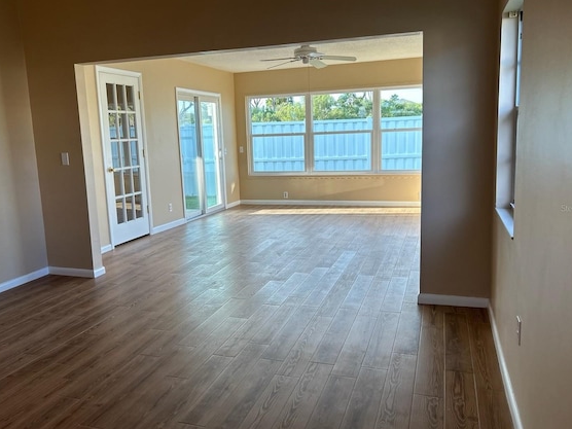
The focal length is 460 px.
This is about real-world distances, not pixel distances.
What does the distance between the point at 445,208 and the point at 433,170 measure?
31cm

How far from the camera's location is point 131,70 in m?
6.05

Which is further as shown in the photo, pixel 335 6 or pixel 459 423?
pixel 335 6

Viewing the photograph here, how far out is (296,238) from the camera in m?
6.16

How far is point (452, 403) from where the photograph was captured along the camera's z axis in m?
2.35

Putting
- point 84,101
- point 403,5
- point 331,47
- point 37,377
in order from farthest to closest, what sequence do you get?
point 331,47 > point 84,101 > point 403,5 > point 37,377

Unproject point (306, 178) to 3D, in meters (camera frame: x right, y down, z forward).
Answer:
(0.39, -0.70, 8.99)

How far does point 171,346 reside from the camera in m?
3.07

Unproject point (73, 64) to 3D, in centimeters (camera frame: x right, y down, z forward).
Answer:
(-204, -144, 434)

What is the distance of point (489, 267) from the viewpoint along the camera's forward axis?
3511mm

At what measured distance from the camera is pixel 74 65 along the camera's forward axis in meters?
4.34

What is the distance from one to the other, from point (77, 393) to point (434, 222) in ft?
8.86

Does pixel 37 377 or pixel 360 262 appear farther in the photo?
pixel 360 262

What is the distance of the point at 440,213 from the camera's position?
11.8 feet

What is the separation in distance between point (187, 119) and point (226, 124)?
4.53 ft

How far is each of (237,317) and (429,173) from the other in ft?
6.01

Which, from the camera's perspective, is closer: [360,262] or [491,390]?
[491,390]

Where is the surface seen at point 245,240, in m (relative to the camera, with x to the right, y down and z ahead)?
(-0.54, 0.34, 6.12)

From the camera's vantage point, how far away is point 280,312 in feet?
11.8

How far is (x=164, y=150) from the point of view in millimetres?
6874

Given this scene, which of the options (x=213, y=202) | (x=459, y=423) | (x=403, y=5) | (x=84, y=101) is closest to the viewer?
(x=459, y=423)

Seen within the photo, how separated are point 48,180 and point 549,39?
4501 millimetres

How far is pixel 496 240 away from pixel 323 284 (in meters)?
1.57
